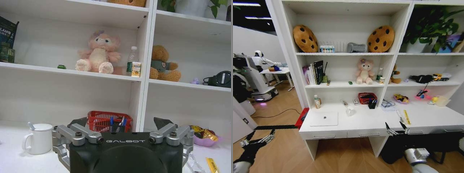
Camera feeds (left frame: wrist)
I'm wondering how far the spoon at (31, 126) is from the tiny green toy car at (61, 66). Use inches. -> 12.4 in
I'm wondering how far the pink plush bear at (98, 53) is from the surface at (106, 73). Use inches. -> 6.1 in
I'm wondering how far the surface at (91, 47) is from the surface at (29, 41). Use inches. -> 16.1 in
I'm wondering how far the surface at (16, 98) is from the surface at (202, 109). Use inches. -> 49.0 in
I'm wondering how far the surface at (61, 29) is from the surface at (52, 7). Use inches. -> 6.3 in
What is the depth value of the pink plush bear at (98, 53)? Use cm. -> 79.2 cm
